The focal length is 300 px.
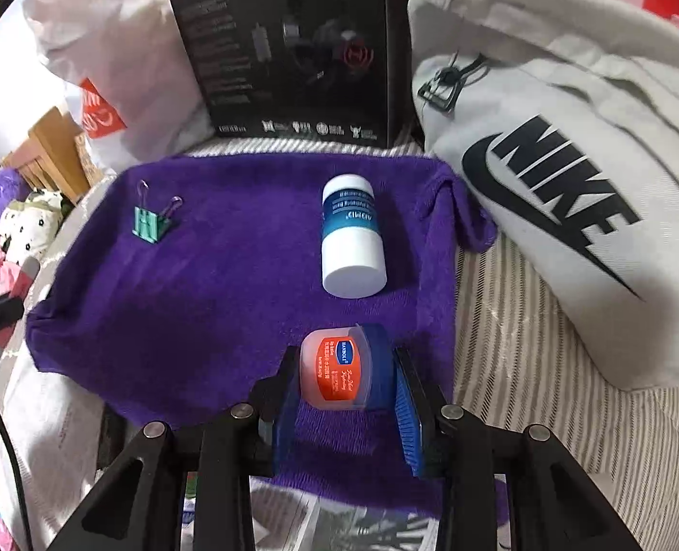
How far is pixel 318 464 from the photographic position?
127 mm

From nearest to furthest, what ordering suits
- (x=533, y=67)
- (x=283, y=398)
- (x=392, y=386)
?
1. (x=283, y=398)
2. (x=392, y=386)
3. (x=533, y=67)

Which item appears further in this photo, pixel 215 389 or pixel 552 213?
pixel 215 389

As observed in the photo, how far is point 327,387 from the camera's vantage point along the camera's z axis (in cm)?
10.2

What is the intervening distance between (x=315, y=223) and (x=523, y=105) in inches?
6.49

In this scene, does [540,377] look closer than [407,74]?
Yes

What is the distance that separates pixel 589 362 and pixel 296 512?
0.204 meters

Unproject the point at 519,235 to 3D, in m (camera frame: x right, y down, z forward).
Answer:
(0.117, -0.026, 0.165)

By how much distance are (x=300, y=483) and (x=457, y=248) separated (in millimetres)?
179

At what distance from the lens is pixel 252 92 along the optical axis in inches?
9.82

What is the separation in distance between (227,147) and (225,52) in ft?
0.386

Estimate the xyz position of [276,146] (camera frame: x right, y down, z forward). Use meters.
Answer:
(-0.068, -0.138, 0.290)

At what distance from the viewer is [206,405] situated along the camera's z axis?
15.1cm

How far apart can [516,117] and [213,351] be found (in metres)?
0.234

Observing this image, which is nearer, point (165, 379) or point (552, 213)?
point (552, 213)

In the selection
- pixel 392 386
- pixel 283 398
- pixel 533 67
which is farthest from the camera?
pixel 533 67

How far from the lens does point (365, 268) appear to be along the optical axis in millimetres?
153

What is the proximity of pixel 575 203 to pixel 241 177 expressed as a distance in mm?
244

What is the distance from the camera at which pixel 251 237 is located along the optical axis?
21.5 centimetres

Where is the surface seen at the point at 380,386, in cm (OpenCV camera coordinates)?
(1.5, 4.0, 10.1)

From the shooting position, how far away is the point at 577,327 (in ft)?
0.478

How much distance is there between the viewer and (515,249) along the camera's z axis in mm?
192

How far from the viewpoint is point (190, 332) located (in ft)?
0.582
